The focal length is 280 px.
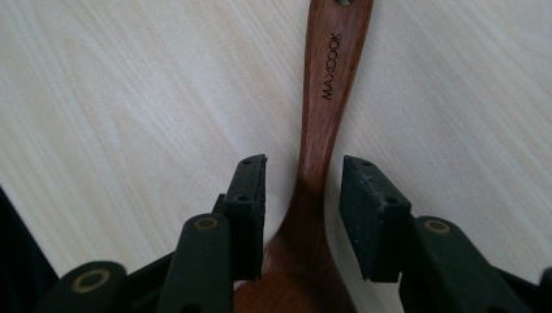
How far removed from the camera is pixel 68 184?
0.14 metres

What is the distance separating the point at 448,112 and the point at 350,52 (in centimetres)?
4.9

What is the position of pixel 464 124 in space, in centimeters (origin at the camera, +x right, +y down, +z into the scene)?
(7.9, -1.3, 11.7)

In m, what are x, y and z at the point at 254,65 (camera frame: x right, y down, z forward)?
(-0.009, -0.040, 0.124)

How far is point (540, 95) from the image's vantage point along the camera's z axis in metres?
0.11

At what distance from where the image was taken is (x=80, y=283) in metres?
0.05

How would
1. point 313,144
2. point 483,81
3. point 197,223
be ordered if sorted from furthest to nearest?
point 483,81 → point 313,144 → point 197,223

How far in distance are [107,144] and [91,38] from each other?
50 mm

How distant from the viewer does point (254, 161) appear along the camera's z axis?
9.5cm

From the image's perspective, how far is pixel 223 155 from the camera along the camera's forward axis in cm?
12.7

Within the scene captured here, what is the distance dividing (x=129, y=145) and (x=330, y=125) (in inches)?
3.63

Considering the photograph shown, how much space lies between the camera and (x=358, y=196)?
8.3cm

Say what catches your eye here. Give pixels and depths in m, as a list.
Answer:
- spoon (322, 131): 0.099 m

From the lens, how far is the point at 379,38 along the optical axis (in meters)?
0.12

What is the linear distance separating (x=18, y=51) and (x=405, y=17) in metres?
0.18

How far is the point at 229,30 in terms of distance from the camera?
0.12 metres

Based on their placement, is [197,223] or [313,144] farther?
[313,144]

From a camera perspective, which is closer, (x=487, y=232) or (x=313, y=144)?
(x=313, y=144)
